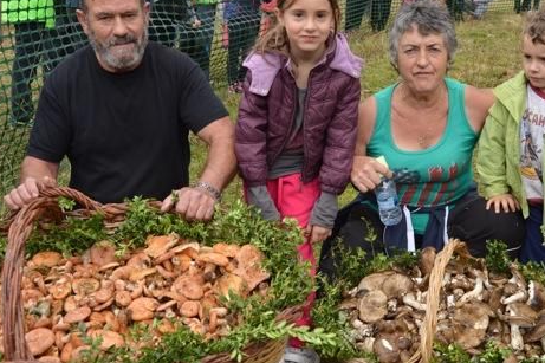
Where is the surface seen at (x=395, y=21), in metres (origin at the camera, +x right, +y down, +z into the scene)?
(0.60, -0.78, 3.36)

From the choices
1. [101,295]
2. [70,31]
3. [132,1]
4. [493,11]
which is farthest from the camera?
[493,11]

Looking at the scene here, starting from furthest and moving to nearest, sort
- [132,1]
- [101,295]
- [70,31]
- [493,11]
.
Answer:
[493,11] → [70,31] → [132,1] → [101,295]

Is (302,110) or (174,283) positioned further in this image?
(302,110)

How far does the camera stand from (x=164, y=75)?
3392 millimetres

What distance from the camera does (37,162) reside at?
3320 millimetres

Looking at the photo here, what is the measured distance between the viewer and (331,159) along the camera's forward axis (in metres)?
3.33

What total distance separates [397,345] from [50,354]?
1255mm

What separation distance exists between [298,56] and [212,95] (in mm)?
474

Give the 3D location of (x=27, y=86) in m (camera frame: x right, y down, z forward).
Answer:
(-2.17, -0.84, 6.32)

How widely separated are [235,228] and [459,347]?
95 centimetres

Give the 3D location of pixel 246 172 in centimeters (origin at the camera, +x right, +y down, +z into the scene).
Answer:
(-12, -5, 332)

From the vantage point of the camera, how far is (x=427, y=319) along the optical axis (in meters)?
2.51

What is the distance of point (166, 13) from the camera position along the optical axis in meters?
7.15

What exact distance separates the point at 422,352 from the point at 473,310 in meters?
0.30

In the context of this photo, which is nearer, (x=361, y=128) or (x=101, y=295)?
(x=101, y=295)

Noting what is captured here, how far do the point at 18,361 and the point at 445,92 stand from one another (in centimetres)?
239

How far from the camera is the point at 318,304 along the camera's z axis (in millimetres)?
2817

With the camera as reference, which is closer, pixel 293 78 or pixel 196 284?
pixel 196 284

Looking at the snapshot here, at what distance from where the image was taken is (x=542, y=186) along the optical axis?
3.37 metres

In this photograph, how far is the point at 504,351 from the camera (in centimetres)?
251

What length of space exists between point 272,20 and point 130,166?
1227 millimetres

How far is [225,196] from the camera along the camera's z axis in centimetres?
540
